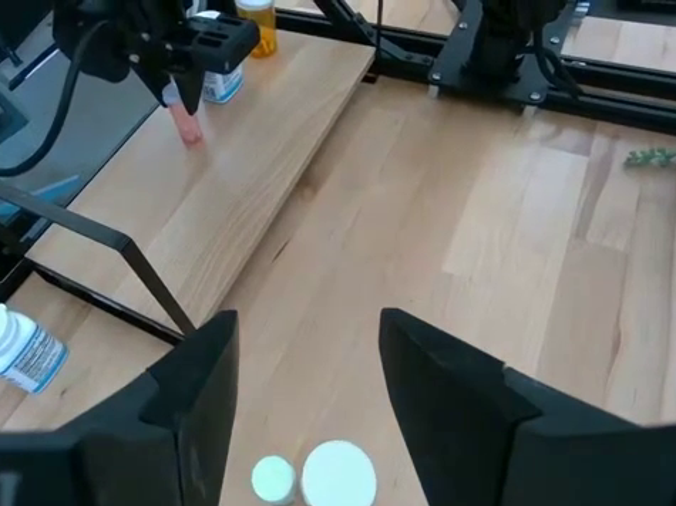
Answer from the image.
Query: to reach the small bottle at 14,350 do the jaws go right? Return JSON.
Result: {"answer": false}
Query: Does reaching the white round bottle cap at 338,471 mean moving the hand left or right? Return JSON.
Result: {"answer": "right"}
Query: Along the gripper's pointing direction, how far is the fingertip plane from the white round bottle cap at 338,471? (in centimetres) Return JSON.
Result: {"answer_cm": 12}
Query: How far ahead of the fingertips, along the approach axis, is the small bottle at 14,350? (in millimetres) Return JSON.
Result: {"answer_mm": 217}
